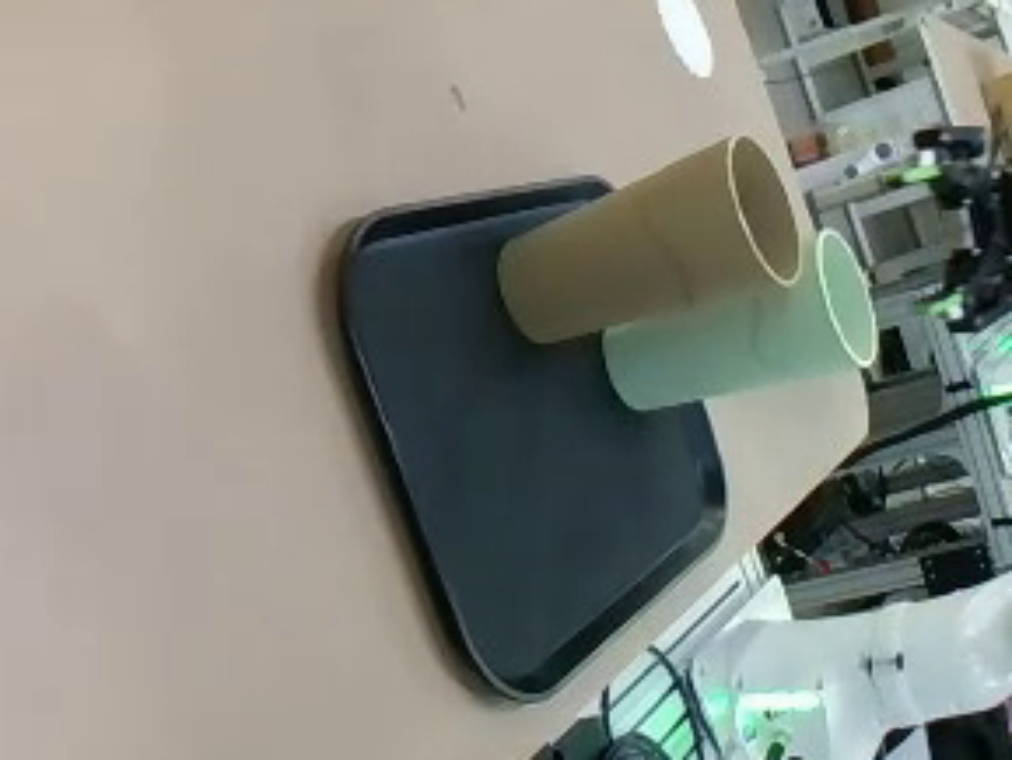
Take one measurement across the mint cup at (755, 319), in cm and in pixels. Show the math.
Physical size: about 17.3 cm
Edge pixels: (603, 354), (866, 294)
Size in pixels = sqrt((866 - 603)^2 + (354 - 294)^2) = 270 px
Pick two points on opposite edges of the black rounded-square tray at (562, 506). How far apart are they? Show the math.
Physical size: about 26.4 cm
Edge pixels: (459, 200), (613, 632)
Size in pixels = sqrt((613 - 459)^2 + (632 - 200)^2) = 459 px
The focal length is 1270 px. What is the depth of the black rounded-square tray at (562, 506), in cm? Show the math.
Depth = focal length * physical size / size in pixels = 1270 * 26.4 / 459 = 73.0 cm
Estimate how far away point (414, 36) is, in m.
0.709
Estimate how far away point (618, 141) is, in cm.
90.2
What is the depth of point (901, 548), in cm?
279.8
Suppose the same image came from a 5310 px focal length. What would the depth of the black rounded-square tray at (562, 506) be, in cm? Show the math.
Depth = focal length * physical size / size in pixels = 5310 * 26.4 / 459 = 305.4 cm
